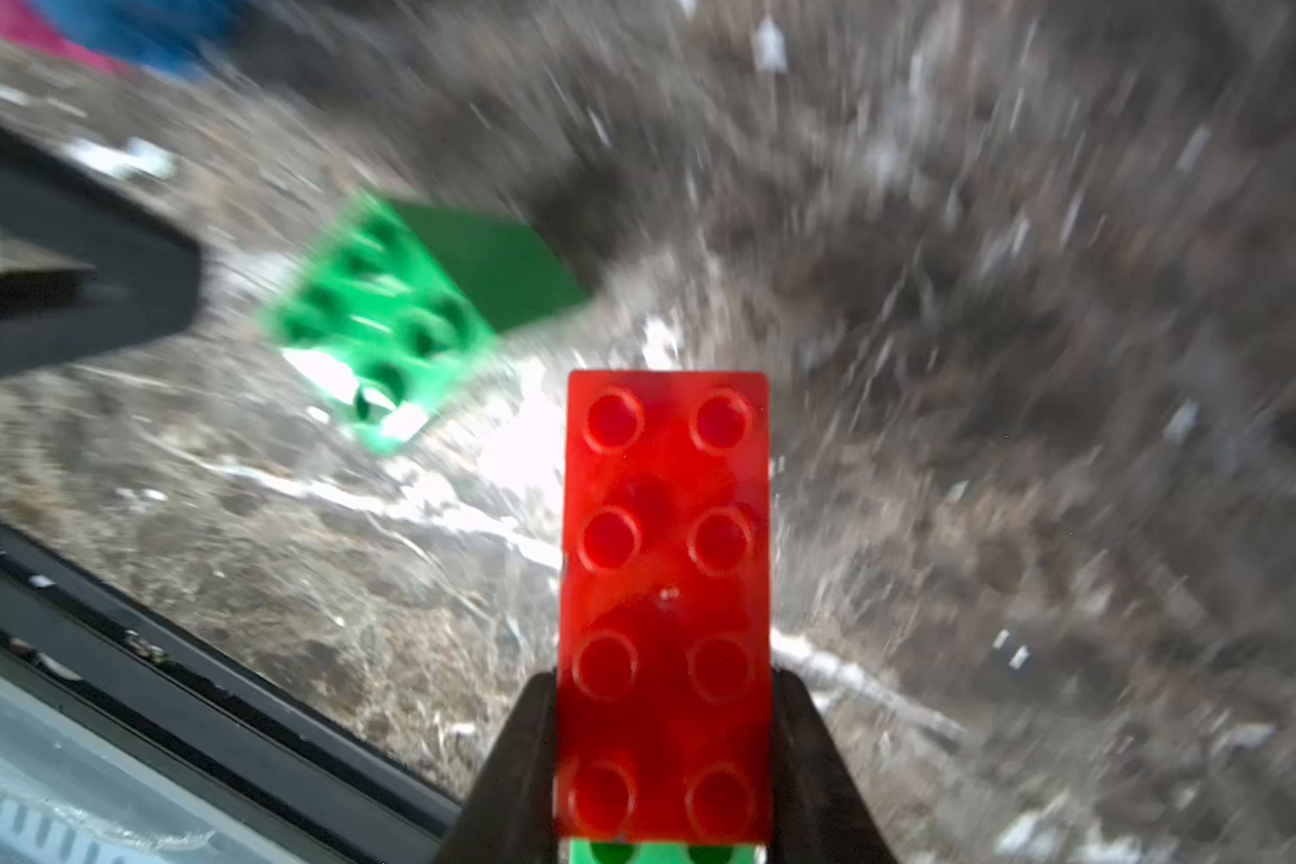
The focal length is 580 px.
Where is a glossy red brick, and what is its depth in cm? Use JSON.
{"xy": [665, 597], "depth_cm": 8.1}
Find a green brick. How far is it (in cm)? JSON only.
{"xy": [424, 282], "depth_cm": 9.9}
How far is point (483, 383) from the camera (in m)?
0.18
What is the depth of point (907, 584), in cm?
17.6
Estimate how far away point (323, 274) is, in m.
0.10
